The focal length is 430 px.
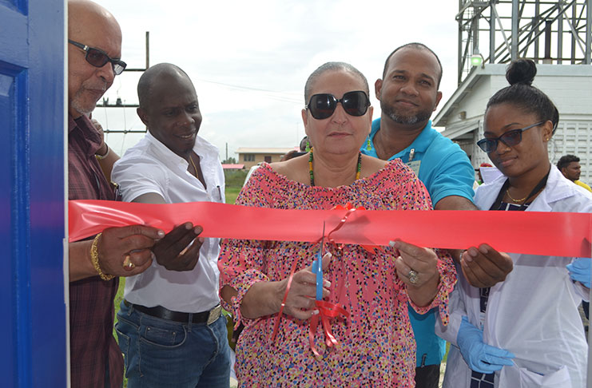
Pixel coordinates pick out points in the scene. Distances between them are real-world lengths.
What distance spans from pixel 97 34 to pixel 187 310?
1.68 meters

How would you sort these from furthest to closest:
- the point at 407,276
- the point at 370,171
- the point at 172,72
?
the point at 172,72
the point at 370,171
the point at 407,276

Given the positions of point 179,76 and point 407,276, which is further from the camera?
point 179,76

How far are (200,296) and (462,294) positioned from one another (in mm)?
1642

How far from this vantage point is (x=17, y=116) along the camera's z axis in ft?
4.22

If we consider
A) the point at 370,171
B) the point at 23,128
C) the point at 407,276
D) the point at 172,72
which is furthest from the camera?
the point at 172,72

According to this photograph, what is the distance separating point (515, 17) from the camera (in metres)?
18.0

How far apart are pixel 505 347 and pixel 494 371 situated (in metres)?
0.19

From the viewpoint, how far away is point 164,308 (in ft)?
8.78

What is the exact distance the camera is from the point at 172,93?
3074mm

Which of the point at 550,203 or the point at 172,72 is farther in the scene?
the point at 172,72

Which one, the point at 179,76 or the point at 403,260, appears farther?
the point at 179,76

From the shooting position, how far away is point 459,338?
7.95ft

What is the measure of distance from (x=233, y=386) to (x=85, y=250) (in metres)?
3.48

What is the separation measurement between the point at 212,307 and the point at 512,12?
1989 cm

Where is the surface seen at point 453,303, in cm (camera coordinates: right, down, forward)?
(97, 67, 263)

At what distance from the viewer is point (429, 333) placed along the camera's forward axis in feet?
8.27

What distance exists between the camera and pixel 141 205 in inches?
75.7

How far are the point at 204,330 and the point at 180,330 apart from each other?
19 cm

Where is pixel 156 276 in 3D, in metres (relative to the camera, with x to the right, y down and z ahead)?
(-0.88, 0.52, 2.69)

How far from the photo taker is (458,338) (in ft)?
7.97

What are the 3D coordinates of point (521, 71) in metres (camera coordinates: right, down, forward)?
(1.40, -0.76, 2.66)

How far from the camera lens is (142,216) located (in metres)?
1.93
